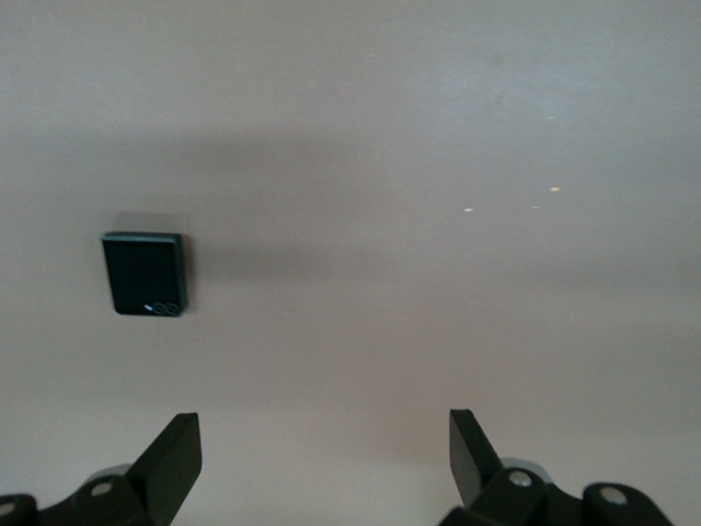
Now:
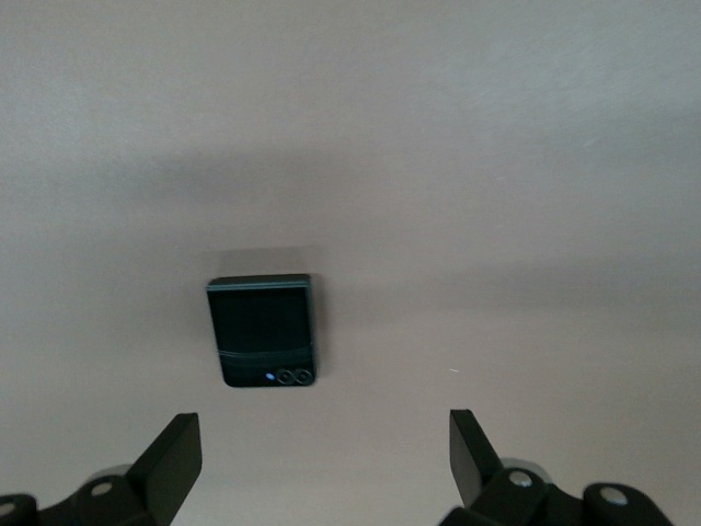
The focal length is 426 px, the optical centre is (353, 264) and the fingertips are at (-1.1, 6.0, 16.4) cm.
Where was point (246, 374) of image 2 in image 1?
[130, 304]
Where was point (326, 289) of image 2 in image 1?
[195, 247]
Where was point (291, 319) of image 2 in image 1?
[163, 266]
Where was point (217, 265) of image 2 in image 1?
[113, 222]
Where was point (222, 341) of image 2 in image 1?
[114, 279]
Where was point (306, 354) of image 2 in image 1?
[173, 293]
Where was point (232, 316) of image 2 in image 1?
[121, 261]
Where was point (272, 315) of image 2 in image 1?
[149, 262]
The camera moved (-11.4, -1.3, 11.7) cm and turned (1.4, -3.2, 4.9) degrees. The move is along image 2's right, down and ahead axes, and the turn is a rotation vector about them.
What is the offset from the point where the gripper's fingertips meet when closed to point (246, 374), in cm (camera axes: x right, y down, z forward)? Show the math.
Same point in image 1: (130, 304)
Lens distortion: small
Corrected for the turn = (130, 304) rotated by (-1.4, 3.2, -4.9) degrees = (163, 331)
Parallax in x = 163 - 246 = -83 px
Pixels from centre = 163 - 353 = -190 px
Depth = (focal length * move right - pixels from centre * move ahead) / parallax = (426 * (-11.4) - (-190) * 11.7) / (-83) = (-4856.4 - (-2223)) / (-83) = -2633.4 / (-83) = 31.7 cm
Right of the camera = (x - centre x) * depth / focal length = (246 - 353) * 31.7 / 426 = -8.0 cm
Down from the camera = (y - centre y) * depth / focal length = (374 - 264) * 31.7 / 426 = 8.2 cm
From the fingertips = (right, down, depth) - fingertips = (-8.0, 8.2, 31.7) - (-1.1, 6.0, 16.4) = (-6.9, 2.2, 15.3) cm
Would closing now pinch that exact spot? no
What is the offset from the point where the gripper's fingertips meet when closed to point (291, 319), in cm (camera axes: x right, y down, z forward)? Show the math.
Same point in image 1: (163, 266)
Lens distortion: small
Corrected for the turn = (163, 266) rotated by (-1.4, 3.2, -4.9) degrees = (192, 291)
Parallax in x = 192 - 291 = -99 px
Pixels from centre = 192 - 353 = -161 px
Depth = (focal length * move right - pixels from centre * move ahead) / parallax = (426 * (-11.4) - (-161) * 11.7) / (-99) = (-4856.4 - (-1883.7)) / (-99) = -2972.7 / (-99) = 30.0 cm
Right of the camera = (x - centre x) * depth / focal length = (291 - 353) * 30.0 / 426 = -4.4 cm
Down from the camera = (y - centre y) * depth / focal length = (319 - 264) * 30.0 / 426 = 3.9 cm
From the fingertips = (right, down, depth) - fingertips = (-4.4, 3.9, 30.0) - (-1.1, 6.0, 16.4) = (-3.3, -2.1, 13.6) cm
Would closing now pinch that exact spot? no
